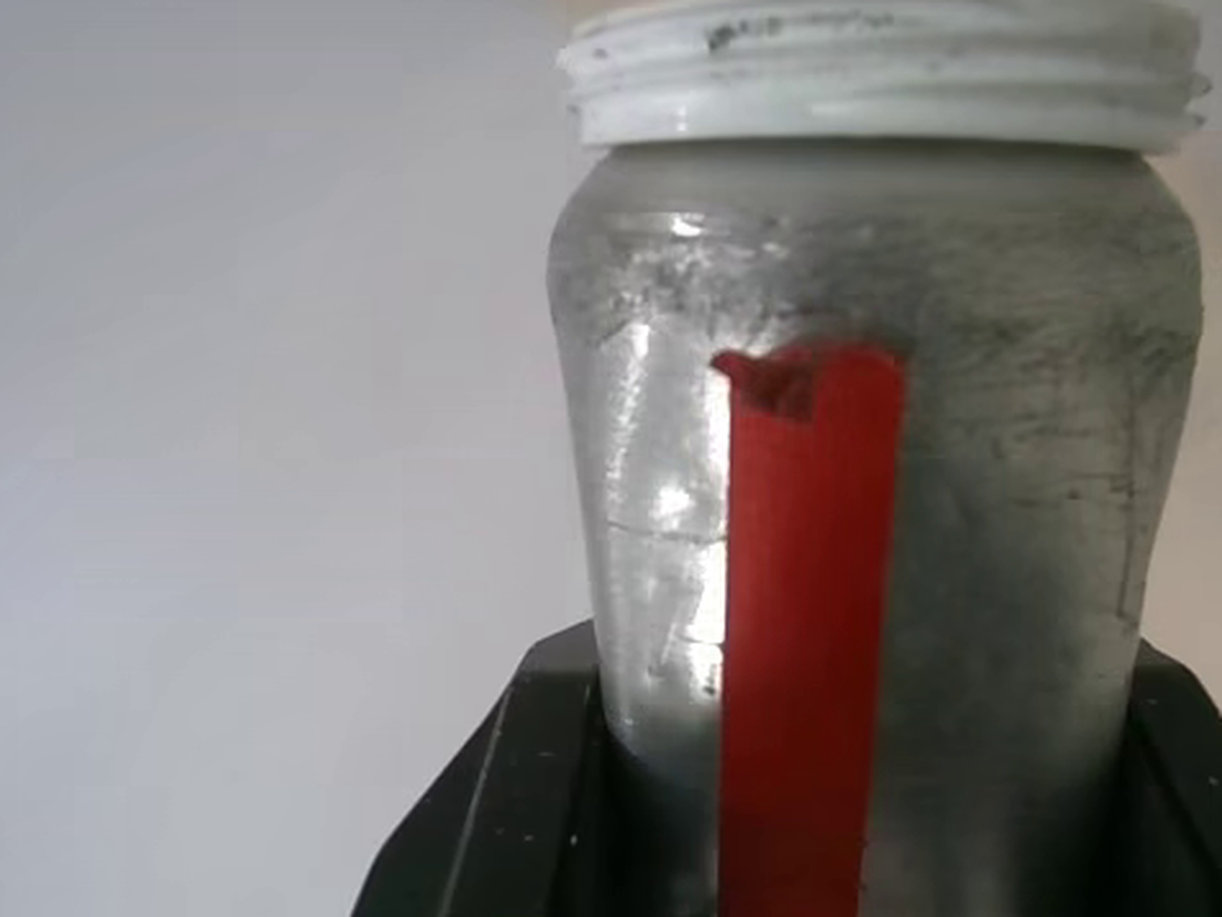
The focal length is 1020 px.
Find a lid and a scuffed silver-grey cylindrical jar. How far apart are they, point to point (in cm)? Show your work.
Lid: at (1000, 62), depth ≈ 5.5 cm
Scuffed silver-grey cylindrical jar: at (897, 170), depth ≈ 5.7 cm
Offset across the image ≈ 0.8 cm
Depth offset = 5.7 − 5.5 = 0.2 cm
Straight-line distance = √(offset across the image² + depth offset²) = √(0.8² + 0.2²) = 0.8 cm
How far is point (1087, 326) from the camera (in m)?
0.06
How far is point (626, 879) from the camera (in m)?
0.08
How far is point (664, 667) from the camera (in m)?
0.07
